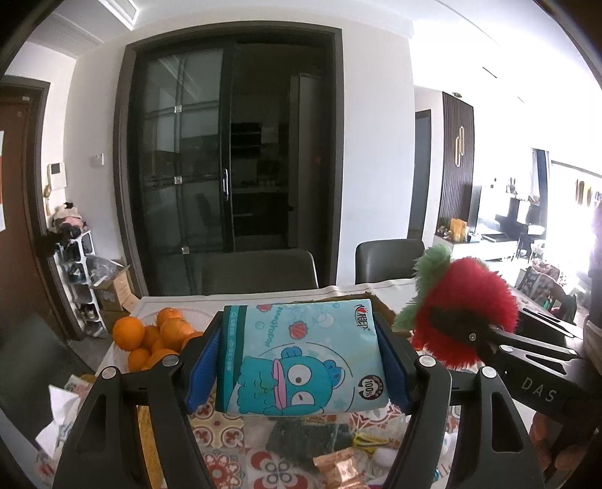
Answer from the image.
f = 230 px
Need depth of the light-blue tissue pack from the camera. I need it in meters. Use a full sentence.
The light-blue tissue pack sits 0.087 m from the camera.
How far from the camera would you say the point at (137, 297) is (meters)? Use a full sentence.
From the lens, the point at (137, 297) is about 1.465 m away.
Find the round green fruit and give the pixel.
The camera can't see the round green fruit from here.
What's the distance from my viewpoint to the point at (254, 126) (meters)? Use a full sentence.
In this image, the depth of the point at (254, 126) is roughly 1.466 m.
